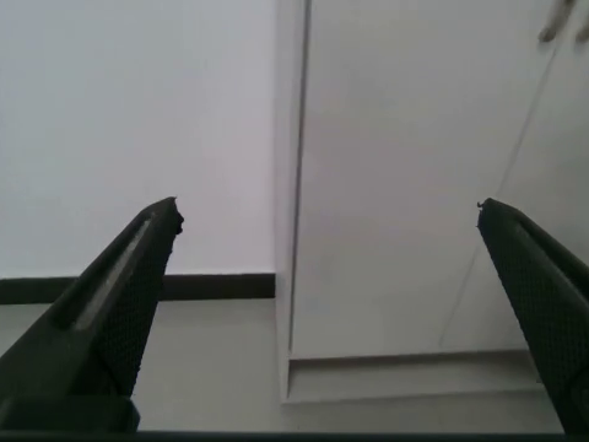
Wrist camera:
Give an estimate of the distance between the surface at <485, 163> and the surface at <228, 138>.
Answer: Around 34.2 cm, point to point.
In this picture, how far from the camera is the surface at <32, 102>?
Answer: 52.6 cm, roughly.
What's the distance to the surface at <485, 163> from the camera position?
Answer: Approximately 37.5 cm.
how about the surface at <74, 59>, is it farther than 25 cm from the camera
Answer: yes
